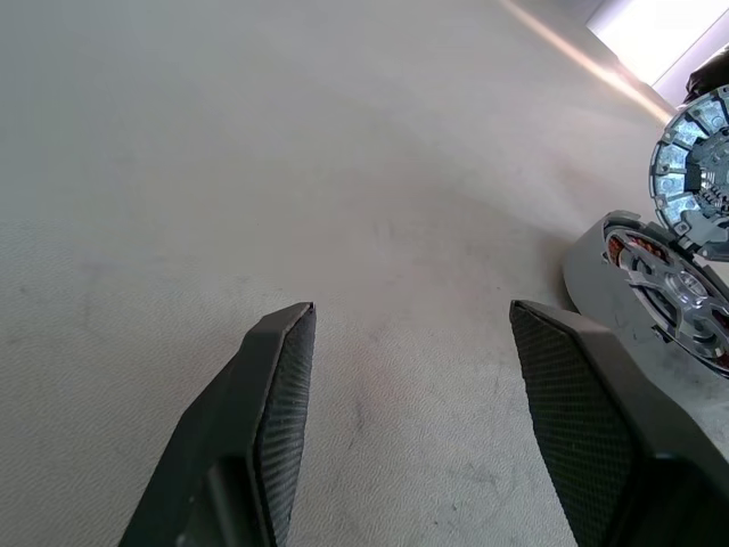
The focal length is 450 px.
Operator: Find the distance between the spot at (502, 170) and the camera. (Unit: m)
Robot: The camera is separated from the spot at (502, 170) by 0.251 m.
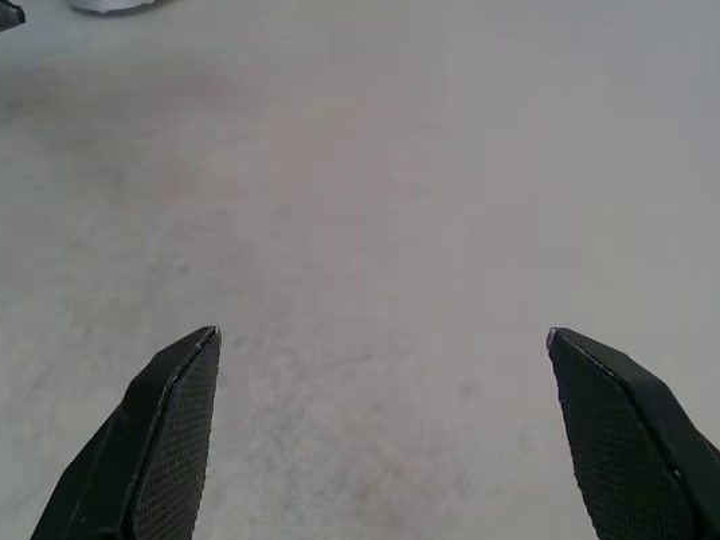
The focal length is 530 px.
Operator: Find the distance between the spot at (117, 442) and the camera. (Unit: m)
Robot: The camera is separated from the spot at (117, 442) by 0.069 m.
